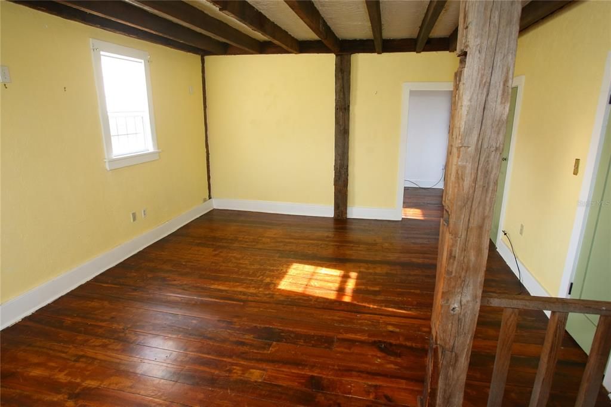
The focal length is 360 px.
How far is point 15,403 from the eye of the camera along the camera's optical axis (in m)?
2.10

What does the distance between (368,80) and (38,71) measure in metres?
3.88

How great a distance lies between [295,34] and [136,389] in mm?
4196

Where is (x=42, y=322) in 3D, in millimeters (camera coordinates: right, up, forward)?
(-2115, -956, 2889)

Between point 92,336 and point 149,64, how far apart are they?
10.4 ft

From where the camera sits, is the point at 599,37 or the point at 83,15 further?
the point at 83,15

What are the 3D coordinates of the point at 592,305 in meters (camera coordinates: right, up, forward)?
(1.24, -0.44, 1.56)

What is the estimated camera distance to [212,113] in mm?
5781

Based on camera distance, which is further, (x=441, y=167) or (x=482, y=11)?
(x=441, y=167)

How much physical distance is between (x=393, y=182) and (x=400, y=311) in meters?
2.75

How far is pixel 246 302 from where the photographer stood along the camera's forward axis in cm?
321

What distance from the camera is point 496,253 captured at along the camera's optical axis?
14.0 ft

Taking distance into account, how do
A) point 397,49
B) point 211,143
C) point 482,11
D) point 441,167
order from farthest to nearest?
1. point 441,167
2. point 211,143
3. point 397,49
4. point 482,11

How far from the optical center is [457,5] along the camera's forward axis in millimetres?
3295

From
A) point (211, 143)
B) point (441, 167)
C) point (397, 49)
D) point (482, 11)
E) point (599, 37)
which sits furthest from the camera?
point (441, 167)

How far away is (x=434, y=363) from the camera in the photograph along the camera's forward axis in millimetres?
1715

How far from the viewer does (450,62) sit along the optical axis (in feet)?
16.1

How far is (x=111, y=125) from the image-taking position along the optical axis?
3.97 metres

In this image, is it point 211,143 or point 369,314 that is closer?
point 369,314

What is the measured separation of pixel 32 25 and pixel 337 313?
136 inches

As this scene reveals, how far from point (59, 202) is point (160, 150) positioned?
160 centimetres

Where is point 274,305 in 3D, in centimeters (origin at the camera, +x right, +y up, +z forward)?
(-28, -90, 317)

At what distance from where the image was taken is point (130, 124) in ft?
13.9
